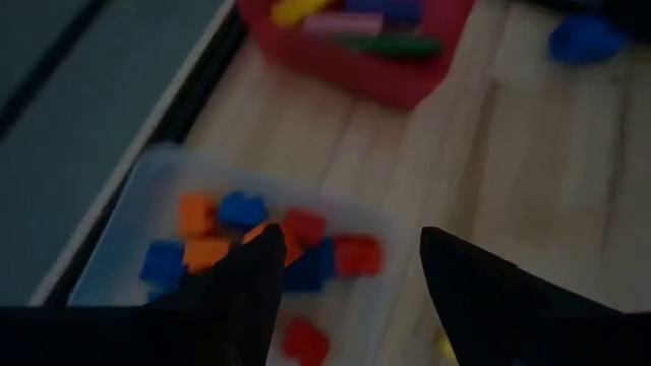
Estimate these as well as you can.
If the image were flipped left-to-right, on which side of the red block seen at (303, 223) would the orange block seen at (197, 224) be, right or left? Format: JSON -> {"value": "right"}
If this photo were flipped vertically, top to bottom, would the red block seen at (303, 223) be on the left or right side of the orange block seen at (197, 224)? Format: JSON -> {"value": "right"}
